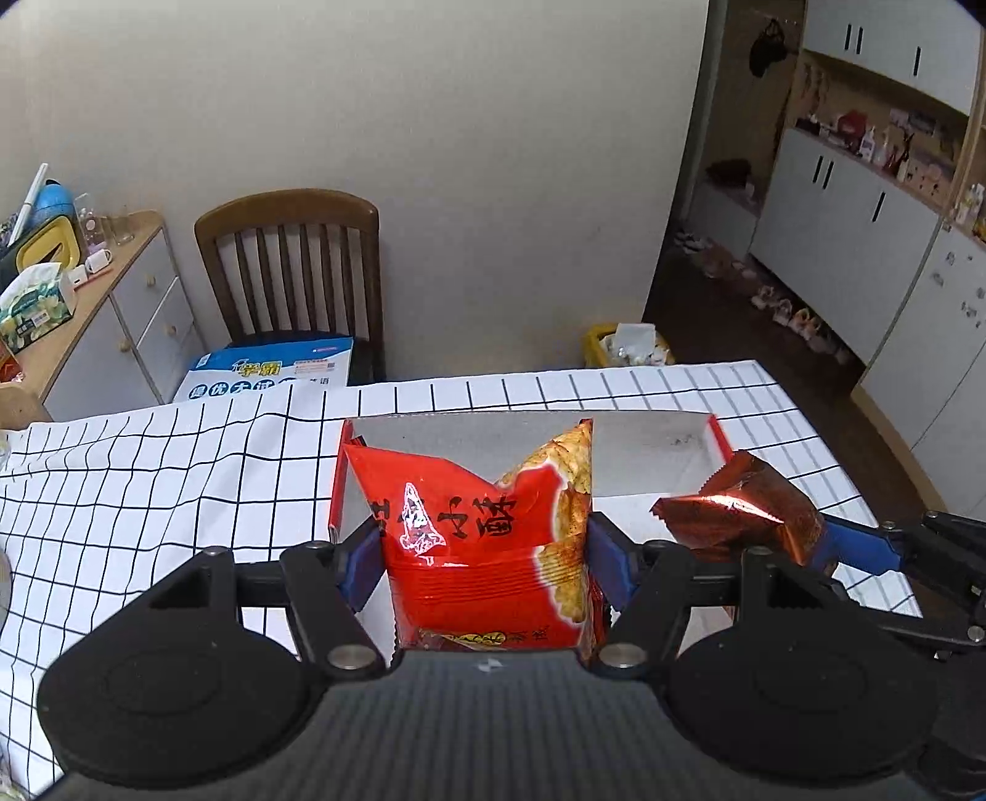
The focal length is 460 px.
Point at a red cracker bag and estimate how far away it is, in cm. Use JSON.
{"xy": [484, 563], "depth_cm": 12.1}
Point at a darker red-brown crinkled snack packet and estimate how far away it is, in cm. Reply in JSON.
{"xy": [747, 504], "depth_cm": 14.8}
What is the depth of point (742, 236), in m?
2.205
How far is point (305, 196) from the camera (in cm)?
83.2
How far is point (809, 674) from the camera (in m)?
0.046
